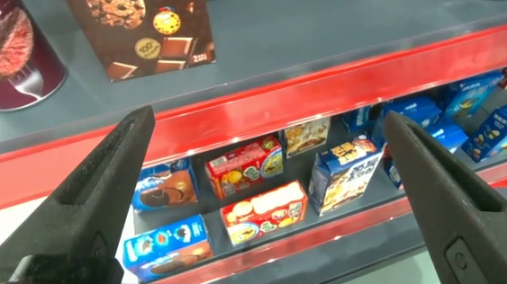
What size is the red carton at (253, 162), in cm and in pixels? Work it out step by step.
Real span ≈ 15.7 cm
Opposite edges: (211, 181), (281, 151)
Span in the image = √((281 - 211)² + (181 - 151)²) = 76 px
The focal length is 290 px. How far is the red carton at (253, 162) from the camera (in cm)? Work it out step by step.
Distance = focal length × real span / span in the image = 290 × 15.7 / 76 = 59.9 cm
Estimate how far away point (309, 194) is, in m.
0.610
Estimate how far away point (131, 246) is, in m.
0.512
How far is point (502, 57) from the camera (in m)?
0.297
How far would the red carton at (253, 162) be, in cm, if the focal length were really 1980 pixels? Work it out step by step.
Distance = focal length × real span / span in the image = 1980 × 15.7 / 76 = 409.0 cm
